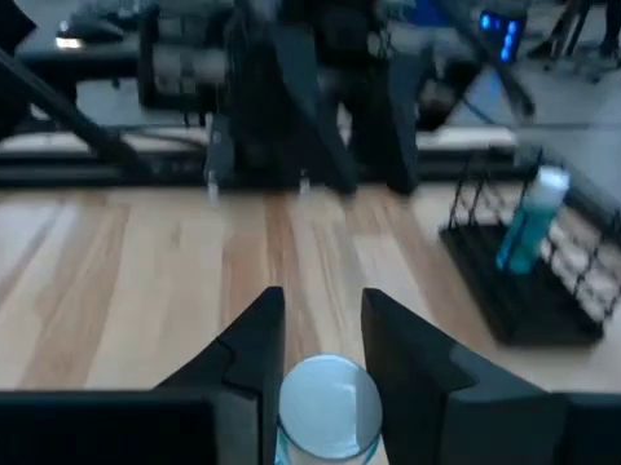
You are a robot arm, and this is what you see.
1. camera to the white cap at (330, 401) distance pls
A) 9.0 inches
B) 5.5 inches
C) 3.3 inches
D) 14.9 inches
C
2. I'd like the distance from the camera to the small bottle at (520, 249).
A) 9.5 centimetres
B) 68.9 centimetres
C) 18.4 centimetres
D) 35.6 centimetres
D
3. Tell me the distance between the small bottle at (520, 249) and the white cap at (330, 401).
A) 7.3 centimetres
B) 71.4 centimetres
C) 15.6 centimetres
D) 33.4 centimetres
D
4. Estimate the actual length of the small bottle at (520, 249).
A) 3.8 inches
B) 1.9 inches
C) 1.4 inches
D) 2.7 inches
A
